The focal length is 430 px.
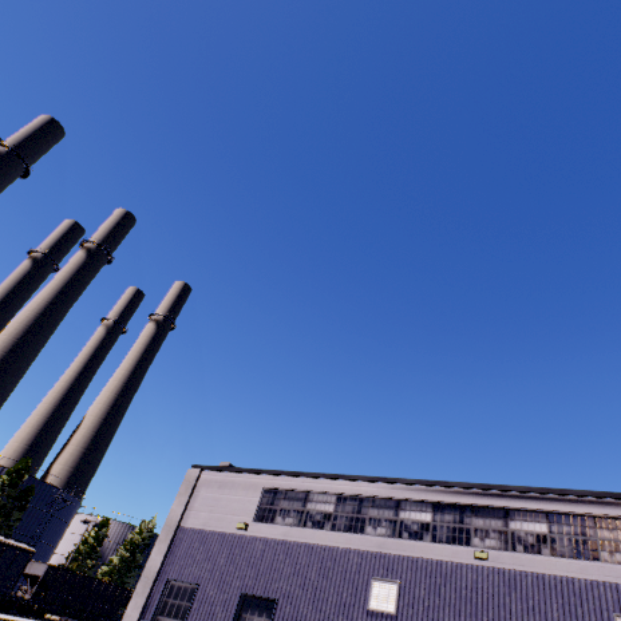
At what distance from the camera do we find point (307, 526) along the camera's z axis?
16267 millimetres

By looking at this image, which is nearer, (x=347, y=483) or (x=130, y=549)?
(x=347, y=483)

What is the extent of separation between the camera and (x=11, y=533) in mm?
50433

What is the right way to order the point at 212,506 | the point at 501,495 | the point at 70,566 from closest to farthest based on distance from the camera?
1. the point at 501,495
2. the point at 212,506
3. the point at 70,566

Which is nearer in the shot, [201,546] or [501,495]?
[501,495]

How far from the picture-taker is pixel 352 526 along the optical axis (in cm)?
1554

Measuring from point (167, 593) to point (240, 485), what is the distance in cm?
476

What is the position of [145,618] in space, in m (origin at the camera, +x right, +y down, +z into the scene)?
(-6.25, 12.09, 16.12)

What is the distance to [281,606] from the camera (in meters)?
14.4

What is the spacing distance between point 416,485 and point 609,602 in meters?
6.77

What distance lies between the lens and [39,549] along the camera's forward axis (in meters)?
55.8

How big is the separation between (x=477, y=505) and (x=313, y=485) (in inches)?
258

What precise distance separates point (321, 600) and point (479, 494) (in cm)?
669

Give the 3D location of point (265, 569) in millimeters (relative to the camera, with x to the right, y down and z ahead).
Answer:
(-1620, 10037, 15592)

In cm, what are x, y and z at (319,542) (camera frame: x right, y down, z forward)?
(40, 903, 1548)

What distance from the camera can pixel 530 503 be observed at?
531 inches

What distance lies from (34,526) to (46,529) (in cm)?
184

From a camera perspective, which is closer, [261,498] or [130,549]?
[261,498]

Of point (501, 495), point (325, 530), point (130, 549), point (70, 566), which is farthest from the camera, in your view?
point (130, 549)

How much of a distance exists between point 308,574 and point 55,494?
56.6 m

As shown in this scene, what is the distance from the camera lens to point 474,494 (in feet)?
47.4

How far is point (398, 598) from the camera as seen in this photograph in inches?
517

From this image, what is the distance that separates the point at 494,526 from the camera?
44.5ft
